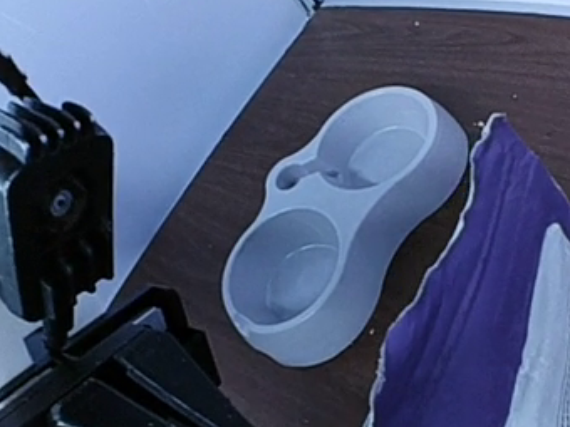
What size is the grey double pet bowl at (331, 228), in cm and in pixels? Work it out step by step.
Physical span ≈ 29.3 cm
Edge pixels: (253, 346), (420, 93)
Span in pixels = √((420 - 253)² + (346 - 93)²) = 303 px
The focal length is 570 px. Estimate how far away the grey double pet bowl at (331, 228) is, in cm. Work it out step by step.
Distance from the camera = focal length · physical span / span in pixels = 570 · 29.3 / 303 = 55.1 cm
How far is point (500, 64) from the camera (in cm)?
60.2
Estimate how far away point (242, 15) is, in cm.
81.6
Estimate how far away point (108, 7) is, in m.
0.66
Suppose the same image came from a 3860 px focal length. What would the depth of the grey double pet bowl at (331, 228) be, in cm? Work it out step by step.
Distance from the camera = focal length · physical span / span in pixels = 3860 · 29.3 / 303 = 373.3 cm
